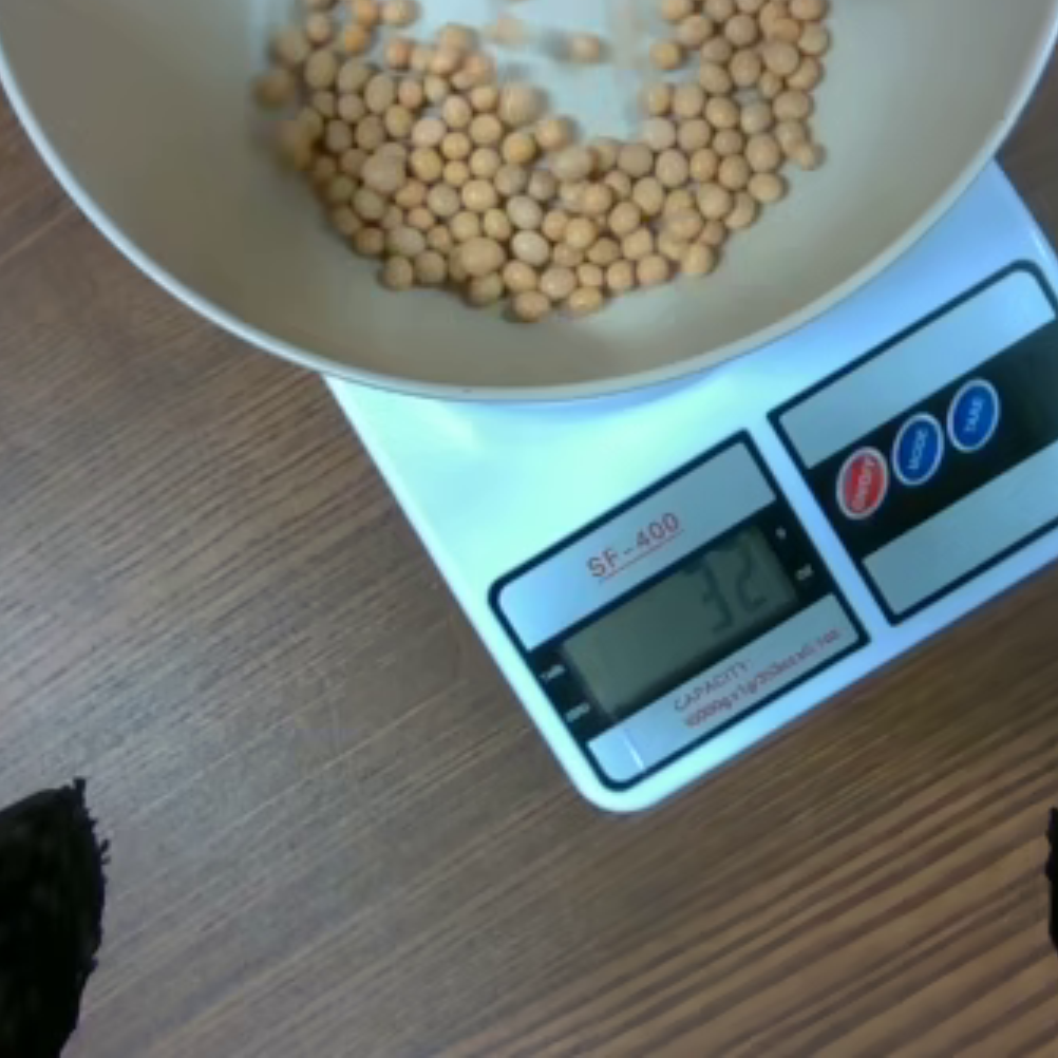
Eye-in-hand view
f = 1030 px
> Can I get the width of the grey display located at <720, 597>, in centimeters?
2.1 cm
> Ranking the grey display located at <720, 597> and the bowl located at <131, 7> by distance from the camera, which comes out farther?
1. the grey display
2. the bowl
1. the grey display
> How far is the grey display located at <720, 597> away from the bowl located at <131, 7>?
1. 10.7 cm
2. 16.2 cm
2. 16.2 cm
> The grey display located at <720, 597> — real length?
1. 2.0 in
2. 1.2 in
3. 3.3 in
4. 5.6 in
1. 2.0 in
